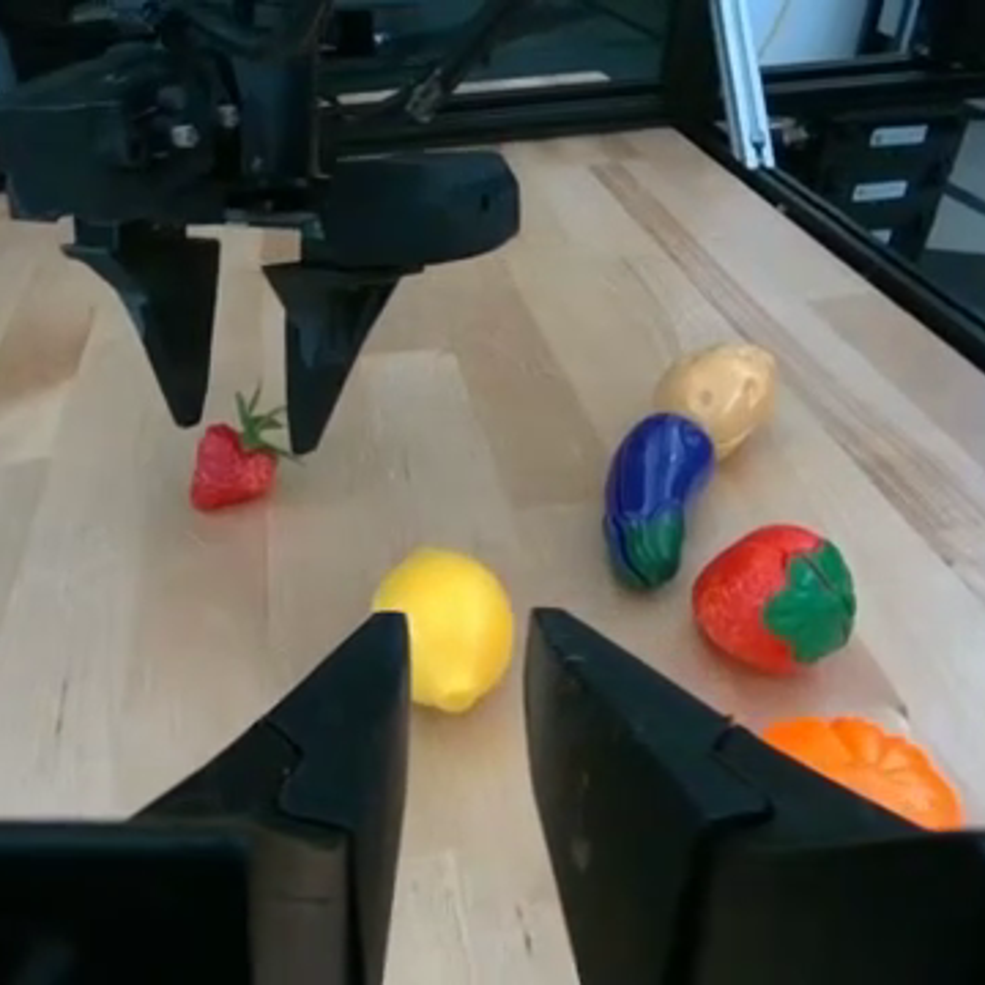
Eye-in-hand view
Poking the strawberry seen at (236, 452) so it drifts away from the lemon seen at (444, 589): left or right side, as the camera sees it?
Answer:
right
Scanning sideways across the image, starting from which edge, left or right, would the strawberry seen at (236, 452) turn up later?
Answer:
right
